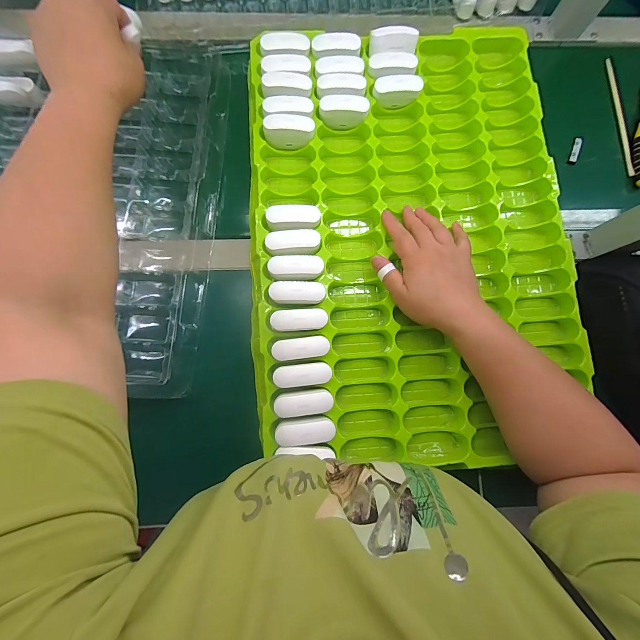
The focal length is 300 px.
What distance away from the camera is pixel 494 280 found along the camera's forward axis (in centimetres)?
38.8

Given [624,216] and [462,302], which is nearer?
[462,302]

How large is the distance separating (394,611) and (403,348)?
25.9cm

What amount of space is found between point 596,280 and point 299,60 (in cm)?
46.4

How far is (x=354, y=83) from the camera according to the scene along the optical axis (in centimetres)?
39.5

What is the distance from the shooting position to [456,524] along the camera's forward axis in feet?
0.733

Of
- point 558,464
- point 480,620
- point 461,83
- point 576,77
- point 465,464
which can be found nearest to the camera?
point 480,620

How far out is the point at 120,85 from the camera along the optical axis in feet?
0.901

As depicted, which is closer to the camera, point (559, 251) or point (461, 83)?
point (559, 251)

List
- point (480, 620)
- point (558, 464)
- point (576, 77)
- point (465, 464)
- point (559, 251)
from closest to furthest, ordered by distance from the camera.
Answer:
point (480, 620) → point (558, 464) → point (465, 464) → point (559, 251) → point (576, 77)

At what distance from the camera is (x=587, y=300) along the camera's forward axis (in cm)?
37.9

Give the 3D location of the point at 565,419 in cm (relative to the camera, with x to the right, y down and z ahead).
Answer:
(22.6, 9.1, 27.6)

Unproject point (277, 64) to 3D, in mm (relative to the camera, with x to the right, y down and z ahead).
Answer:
(-54, -330, 388)

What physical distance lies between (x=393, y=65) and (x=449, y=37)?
0.338 feet

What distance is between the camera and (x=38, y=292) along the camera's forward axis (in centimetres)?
20.5

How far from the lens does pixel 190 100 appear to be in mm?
430

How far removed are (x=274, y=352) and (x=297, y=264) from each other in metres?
0.107

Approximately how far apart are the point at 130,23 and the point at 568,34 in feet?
1.899

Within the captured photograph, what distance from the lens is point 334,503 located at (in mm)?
227

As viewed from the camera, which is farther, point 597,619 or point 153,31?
point 153,31

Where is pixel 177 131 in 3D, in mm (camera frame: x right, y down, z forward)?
(-202, -267, 426)

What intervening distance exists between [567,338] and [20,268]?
0.537 metres

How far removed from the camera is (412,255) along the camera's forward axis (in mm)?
342
